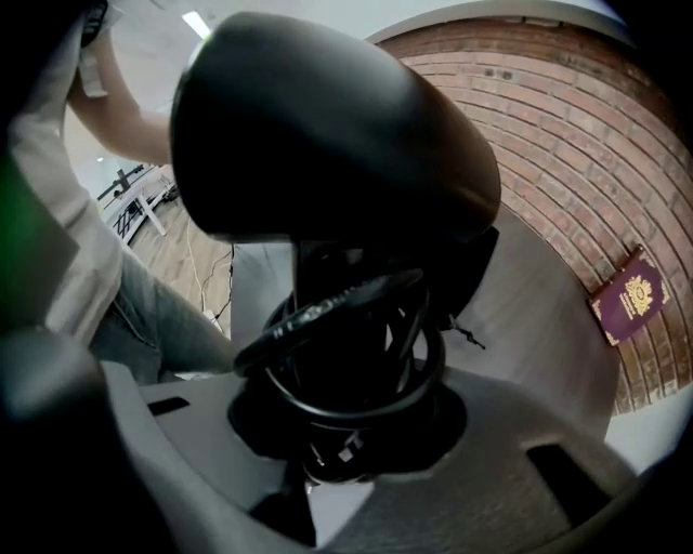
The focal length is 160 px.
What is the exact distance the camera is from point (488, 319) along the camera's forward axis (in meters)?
0.190

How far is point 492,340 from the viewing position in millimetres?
171

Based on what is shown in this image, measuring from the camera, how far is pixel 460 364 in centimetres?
15.8

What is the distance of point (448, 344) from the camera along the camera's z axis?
17.4 centimetres

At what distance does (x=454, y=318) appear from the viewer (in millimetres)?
193

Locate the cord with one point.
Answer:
[314,314]
